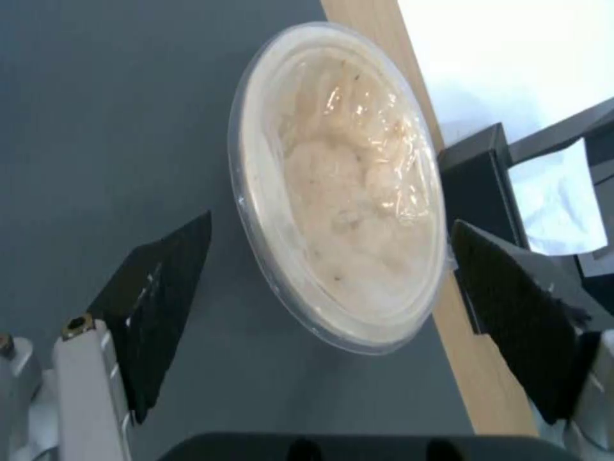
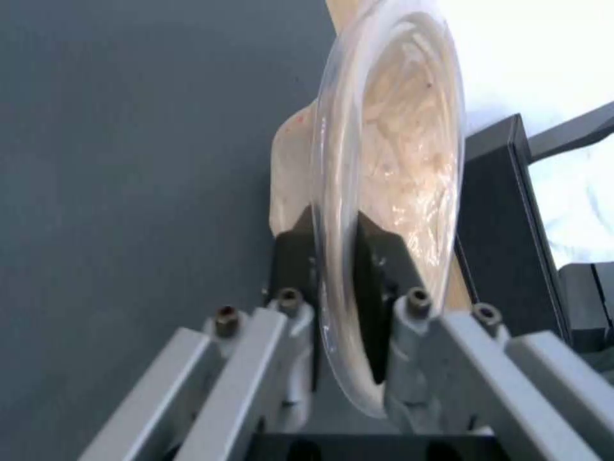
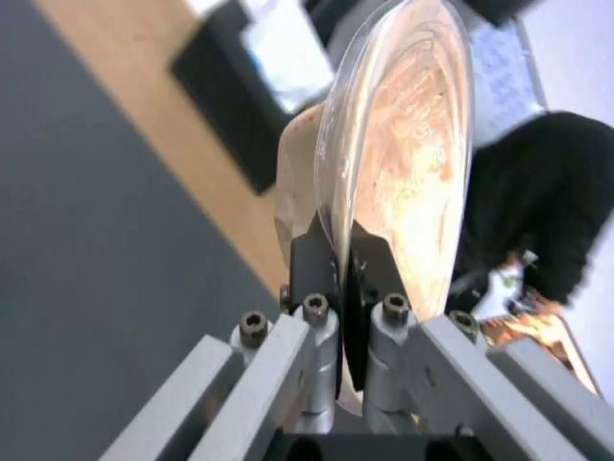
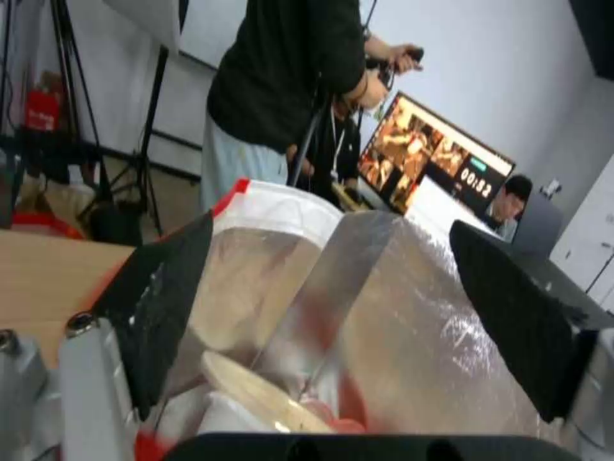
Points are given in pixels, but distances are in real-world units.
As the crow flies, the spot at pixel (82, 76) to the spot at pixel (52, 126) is 33.7 cm.
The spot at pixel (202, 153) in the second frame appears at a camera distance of 16.7 cm.
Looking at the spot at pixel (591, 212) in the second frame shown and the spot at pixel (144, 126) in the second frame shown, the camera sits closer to the spot at pixel (144, 126) in the second frame shown.
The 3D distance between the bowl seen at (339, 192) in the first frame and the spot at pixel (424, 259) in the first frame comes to 7.7 cm.
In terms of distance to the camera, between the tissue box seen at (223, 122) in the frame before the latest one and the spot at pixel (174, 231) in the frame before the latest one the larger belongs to the tissue box seen at (223, 122) in the frame before the latest one.
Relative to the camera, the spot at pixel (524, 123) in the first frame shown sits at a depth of 47.1 cm.
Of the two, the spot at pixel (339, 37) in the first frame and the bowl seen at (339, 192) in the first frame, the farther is the bowl seen at (339, 192) in the first frame.
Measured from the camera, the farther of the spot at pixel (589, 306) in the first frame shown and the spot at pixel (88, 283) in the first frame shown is the spot at pixel (88, 283) in the first frame shown.
